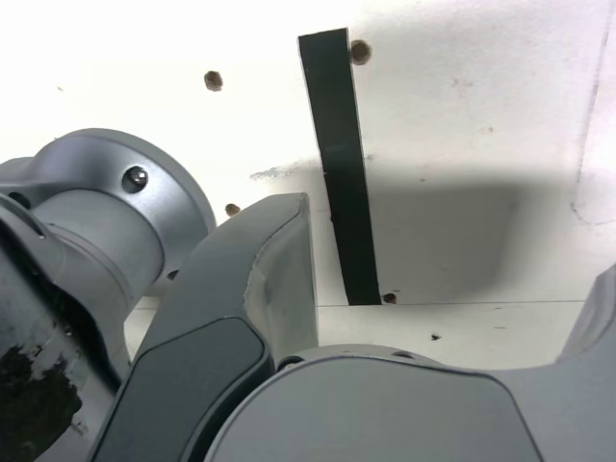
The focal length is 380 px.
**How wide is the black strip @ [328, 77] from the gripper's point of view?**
1.9 centimetres

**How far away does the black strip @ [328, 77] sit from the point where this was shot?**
15.6 centimetres

